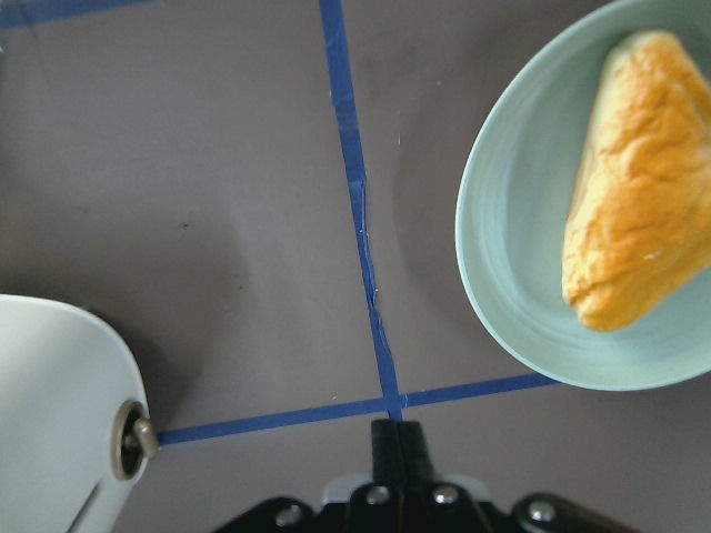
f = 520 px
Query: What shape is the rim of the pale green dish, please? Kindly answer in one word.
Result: Round
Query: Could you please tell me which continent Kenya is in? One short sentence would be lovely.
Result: Kenya is in Africa.
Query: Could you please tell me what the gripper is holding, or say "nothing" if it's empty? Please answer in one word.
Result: Nothing
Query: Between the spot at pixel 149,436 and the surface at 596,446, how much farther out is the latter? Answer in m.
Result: 0.072 metres
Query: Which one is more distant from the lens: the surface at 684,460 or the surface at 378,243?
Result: The surface at 684,460
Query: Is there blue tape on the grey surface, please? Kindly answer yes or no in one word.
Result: Yes
